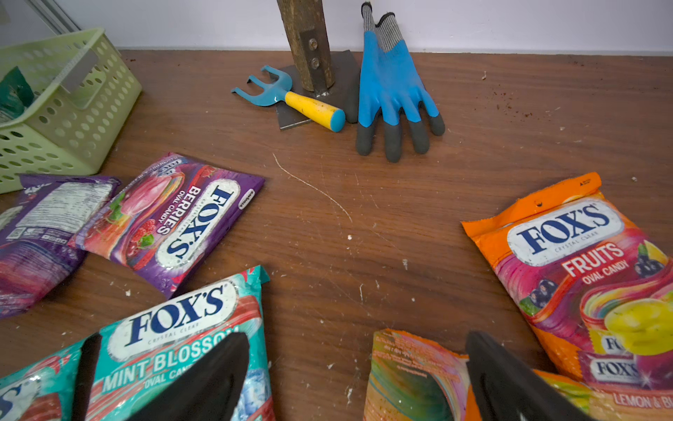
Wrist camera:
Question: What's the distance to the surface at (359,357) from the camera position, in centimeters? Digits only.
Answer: 18

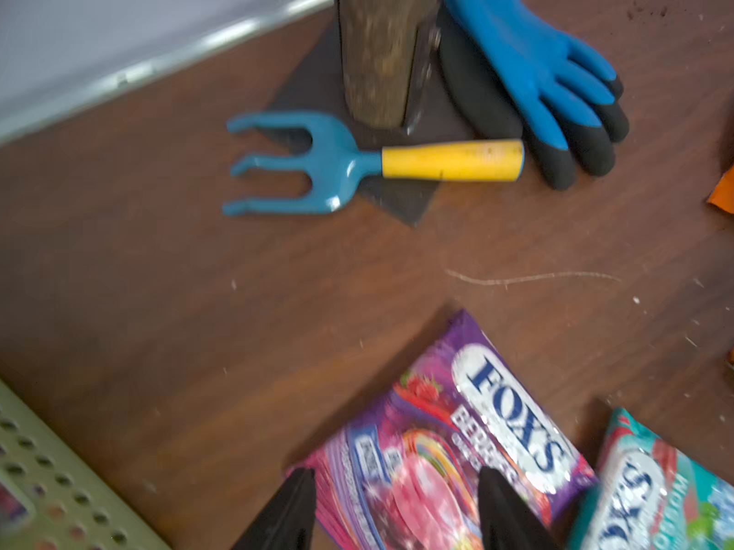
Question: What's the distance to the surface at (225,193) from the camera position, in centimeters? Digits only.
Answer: 24

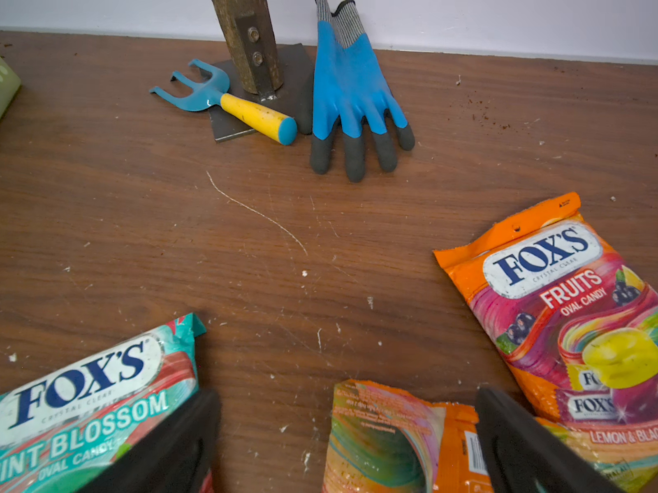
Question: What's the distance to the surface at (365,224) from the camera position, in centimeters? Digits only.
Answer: 26

